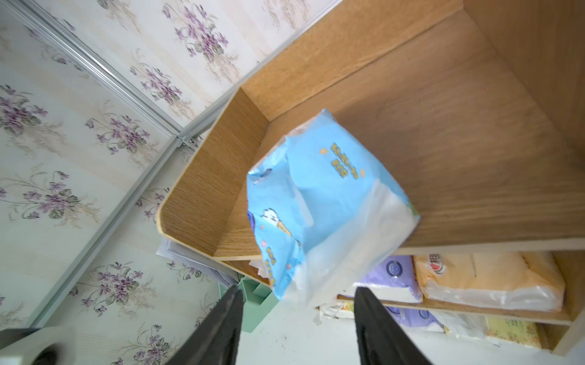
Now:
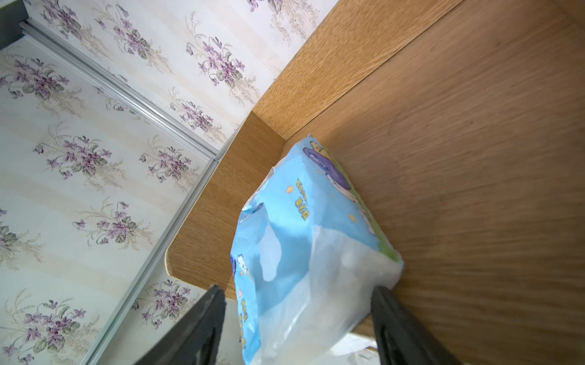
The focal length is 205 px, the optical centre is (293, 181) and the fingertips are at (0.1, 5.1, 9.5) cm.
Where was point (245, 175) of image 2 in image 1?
[234, 147]
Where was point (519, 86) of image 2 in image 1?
[469, 90]
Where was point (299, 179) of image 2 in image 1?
[336, 143]
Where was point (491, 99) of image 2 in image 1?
[451, 97]
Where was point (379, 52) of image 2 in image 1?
[366, 53]
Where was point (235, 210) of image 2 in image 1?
[224, 178]
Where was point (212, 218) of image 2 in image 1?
[203, 183]
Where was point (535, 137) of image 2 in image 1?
[477, 120]
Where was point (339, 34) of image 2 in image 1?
[337, 31]
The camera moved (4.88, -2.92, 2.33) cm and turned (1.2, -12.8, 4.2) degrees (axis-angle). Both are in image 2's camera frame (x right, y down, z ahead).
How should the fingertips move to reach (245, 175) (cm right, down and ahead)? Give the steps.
Same point in image 1: (234, 147)
Lens distortion: small
With the camera's turn undone = (234, 147) rotated by (-1.2, 12.8, -4.2) degrees = (279, 155)
Disparity in x = 279 - 245 = 34 px
Pixels from centre = 279 - 293 = -14 px
Depth = (focal length * move right - pixels from centre * move ahead) / disparity = (205 * 4.88 - (-14) * 2.33) / 34 = (1000.4 - (-32.62)) / 34 = 1033.02 / 34 = 30.4 cm
Right of the camera = (x - centre x) * depth / focal length = (245 - 293) * 30.4 / 205 = -7.1 cm
Down from the camera = (y - centre y) * depth / focal length = (175 - 181) * 30.4 / 205 = -0.9 cm
Offset = (right, down, depth) - fingertips = (-7.1, -0.9, 30.4) - (0.1, 5.1, 9.5) = (-7.2, -6.0, 20.9) cm
Between the fingers? no
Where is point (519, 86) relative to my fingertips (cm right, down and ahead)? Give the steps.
Same point in image 1: (469, 90)
Lens distortion: small
With the camera's turn undone = (469, 90) rotated by (-1.2, 12.8, -4.2) degrees = (556, 54)
Disparity in x = 556 - 519 = 37 px
Pixels from centre = 556 - 293 = 263 px
Depth = (focal length * move right - pixels from centre * move ahead) / disparity = (205 * 4.88 - 263 * 2.33) / 37 = (1000.4 - 612.79) / 37 = 387.61 / 37 = 10.5 cm
Right of the camera ~ 11.6 cm
Down from the camera ~ -4.6 cm
Offset = (right, down, depth) - fingertips = (11.6, -4.6, 10.5) - (0.1, 5.1, 9.5) = (11.5, -9.7, 1.0) cm
Between the fingers? no
